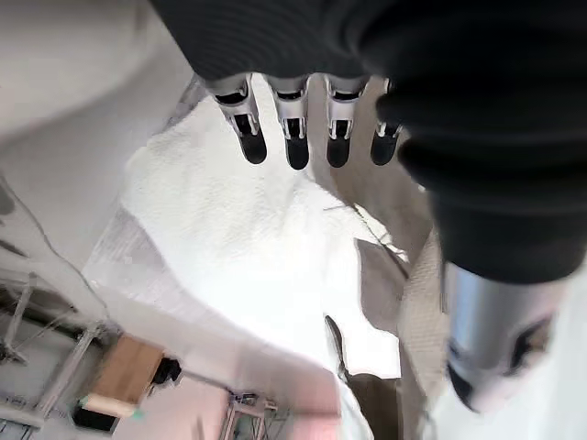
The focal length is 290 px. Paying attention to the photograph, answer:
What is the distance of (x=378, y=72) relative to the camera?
0.069 m

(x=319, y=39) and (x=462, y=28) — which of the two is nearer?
(x=462, y=28)

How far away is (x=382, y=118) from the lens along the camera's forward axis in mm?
74

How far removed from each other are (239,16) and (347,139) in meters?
0.123

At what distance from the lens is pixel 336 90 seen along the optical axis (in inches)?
5.39

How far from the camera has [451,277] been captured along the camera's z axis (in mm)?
88

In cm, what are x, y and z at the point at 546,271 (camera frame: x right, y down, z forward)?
(6.0, 0.9, 7.0)

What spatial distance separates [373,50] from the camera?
0.208ft

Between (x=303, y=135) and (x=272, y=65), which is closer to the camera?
(x=272, y=65)

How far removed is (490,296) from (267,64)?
92mm

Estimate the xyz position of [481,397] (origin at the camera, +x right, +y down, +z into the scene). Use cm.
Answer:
(6.5, 5.8, 10.3)

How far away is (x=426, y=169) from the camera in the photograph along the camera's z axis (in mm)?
71

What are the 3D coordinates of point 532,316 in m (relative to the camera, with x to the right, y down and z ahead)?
(0.064, 0.022, 0.079)

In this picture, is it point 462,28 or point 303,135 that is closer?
point 462,28

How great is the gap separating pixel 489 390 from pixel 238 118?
0.155 m

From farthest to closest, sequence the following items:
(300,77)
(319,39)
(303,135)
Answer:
1. (303,135)
2. (300,77)
3. (319,39)

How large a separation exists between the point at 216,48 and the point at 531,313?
0.376 feet

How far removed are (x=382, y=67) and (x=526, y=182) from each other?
0.130 feet

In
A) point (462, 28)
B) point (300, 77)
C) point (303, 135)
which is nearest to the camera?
point (462, 28)

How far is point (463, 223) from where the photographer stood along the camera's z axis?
7.4 cm

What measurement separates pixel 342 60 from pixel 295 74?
1.7 cm

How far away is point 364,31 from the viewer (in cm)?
6.1

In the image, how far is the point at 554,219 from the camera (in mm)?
64
